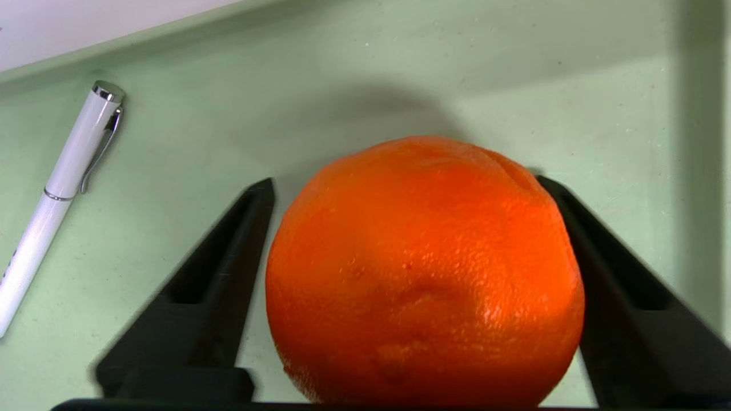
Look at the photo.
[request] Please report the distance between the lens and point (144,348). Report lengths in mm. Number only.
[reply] 64
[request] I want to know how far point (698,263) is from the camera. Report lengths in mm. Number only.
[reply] 123
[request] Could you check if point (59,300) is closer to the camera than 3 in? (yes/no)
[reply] No.
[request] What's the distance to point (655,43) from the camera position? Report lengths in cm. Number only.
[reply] 10.9
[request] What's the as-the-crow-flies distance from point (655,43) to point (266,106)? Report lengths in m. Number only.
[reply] 0.122
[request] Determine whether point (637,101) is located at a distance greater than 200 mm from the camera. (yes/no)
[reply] No.
